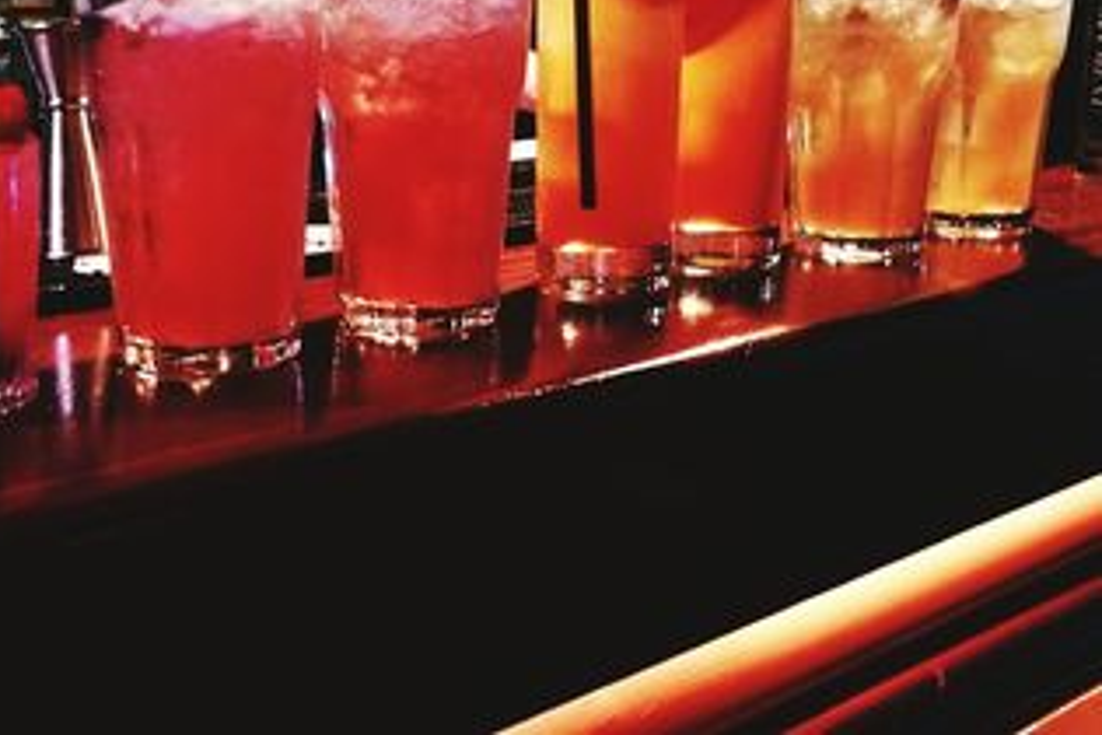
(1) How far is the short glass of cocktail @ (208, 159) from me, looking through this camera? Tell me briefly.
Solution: From the lens, the short glass of cocktail @ (208, 159) is about 32.0 in away.
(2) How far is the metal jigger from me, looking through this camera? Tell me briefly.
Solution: From the lens, the metal jigger is about 42.7 in away.
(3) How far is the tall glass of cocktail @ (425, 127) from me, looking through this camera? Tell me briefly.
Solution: From the lens, the tall glass of cocktail @ (425, 127) is about 33.7 in away.
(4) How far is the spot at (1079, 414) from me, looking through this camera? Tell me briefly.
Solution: From the lens, the spot at (1079, 414) is about 44.8 in away.
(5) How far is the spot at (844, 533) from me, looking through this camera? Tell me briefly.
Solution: From the lens, the spot at (844, 533) is about 40.8 in away.
